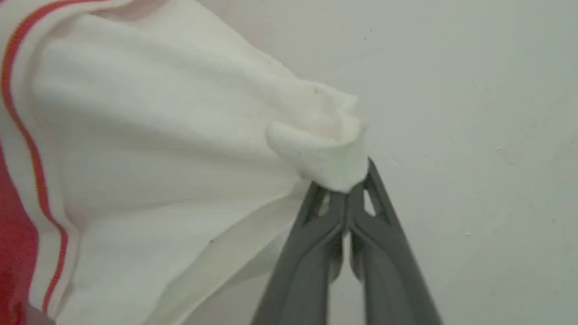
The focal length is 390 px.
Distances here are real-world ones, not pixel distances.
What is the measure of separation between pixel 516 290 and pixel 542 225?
0.05m

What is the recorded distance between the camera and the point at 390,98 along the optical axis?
0.690 feet

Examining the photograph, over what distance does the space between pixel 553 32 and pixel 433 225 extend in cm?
12.7

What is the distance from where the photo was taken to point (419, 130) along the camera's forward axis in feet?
0.69

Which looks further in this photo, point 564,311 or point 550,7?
point 564,311

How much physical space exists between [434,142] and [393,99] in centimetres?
3.4

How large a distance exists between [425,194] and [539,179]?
0.212 ft

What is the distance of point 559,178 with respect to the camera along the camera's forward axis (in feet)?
0.66

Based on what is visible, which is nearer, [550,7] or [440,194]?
[550,7]

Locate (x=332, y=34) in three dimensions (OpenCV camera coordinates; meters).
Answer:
(0.023, -0.071, 0.208)

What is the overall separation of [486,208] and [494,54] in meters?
0.09

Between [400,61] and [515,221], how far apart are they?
115mm

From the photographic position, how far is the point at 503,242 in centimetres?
22.0

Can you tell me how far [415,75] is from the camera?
203mm

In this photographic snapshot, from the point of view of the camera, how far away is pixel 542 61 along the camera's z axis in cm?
18.4

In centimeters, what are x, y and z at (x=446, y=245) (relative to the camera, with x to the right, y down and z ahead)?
(9.5, 5.1, 23.0)

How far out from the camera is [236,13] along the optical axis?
0.22m

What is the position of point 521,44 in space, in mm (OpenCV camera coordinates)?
(122, -61, 184)

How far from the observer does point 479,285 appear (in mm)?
233

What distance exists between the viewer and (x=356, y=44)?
206mm
